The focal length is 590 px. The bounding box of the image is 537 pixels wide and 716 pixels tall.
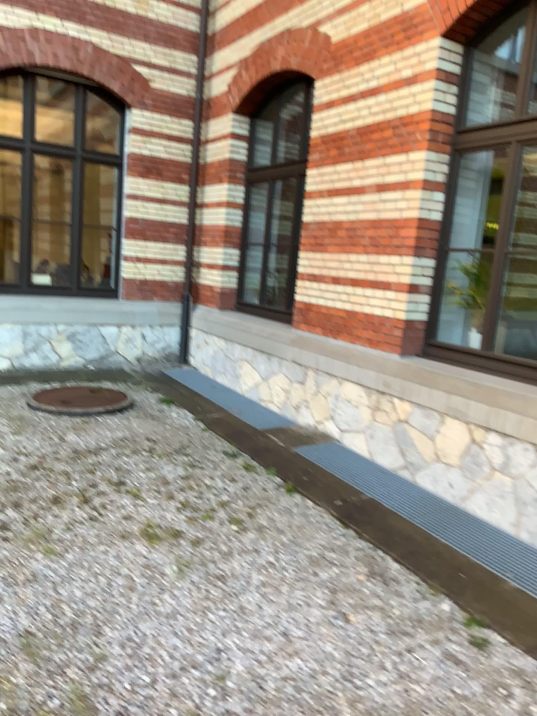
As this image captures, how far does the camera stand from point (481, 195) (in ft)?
14.4

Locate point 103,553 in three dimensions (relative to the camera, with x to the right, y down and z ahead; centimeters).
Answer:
(-85, 106, 305)

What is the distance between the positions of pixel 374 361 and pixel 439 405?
717mm

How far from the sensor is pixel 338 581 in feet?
9.82

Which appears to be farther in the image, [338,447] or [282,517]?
[338,447]

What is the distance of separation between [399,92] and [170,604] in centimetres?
397

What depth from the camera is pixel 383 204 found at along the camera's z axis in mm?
4777

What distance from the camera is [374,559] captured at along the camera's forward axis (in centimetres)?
327

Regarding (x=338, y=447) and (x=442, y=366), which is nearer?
(x=442, y=366)

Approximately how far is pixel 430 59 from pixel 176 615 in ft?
13.4

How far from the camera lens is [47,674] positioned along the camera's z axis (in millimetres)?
2186

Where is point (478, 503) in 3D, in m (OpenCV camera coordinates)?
(1.38, 1.00, 3.84)

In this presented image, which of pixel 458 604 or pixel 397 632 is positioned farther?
pixel 458 604

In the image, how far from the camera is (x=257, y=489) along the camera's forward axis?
407cm

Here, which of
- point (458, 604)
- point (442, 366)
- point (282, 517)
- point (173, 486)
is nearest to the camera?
point (458, 604)

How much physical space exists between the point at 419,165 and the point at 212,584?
3.34 meters

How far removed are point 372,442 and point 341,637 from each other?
7.58 ft

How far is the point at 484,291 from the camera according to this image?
4.29 meters

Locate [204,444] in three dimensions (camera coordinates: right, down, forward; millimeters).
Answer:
(-535, 800, 4965)

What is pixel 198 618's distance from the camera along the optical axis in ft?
8.50

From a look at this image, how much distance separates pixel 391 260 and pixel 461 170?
2.84 feet

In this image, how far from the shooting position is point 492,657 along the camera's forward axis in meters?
2.50

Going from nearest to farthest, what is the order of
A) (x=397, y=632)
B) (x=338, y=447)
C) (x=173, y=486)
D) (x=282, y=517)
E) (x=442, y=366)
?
(x=397, y=632)
(x=282, y=517)
(x=173, y=486)
(x=442, y=366)
(x=338, y=447)
